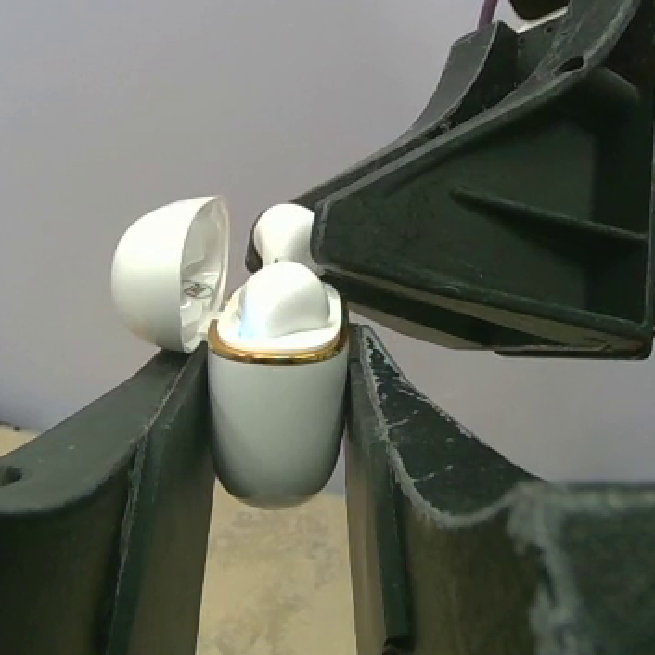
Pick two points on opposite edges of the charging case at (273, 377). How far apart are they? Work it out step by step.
Actual size ≈ 5.0 cm
Endpoints: (168, 205), (331, 473)
Size in pixels = sqrt((331 - 168)^2 + (473 - 205)^2) = 314 px
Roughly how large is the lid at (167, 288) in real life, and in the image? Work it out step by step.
Actual size ≈ 2.3 cm
Endpoints: (163, 347), (174, 203)
Size in pixels = sqrt((174 - 163)^2 + (347 - 203)^2) = 144 px
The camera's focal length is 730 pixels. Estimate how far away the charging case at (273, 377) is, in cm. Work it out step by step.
Depth = focal length * actual size / size in pixels = 730 * 5.0 / 314 = 11.6 cm
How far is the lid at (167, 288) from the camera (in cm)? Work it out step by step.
Depth = focal length * actual size / size in pixels = 730 * 2.3 / 144 = 11.7 cm
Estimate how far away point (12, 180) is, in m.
0.795
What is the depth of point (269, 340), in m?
0.109
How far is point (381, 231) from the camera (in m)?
0.144
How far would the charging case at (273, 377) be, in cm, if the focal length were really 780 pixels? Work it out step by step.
Depth = focal length * actual size / size in pixels = 780 * 5.0 / 314 = 12.4 cm
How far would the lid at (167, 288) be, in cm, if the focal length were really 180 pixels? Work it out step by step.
Depth = focal length * actual size / size in pixels = 180 * 2.3 / 144 = 2.9 cm
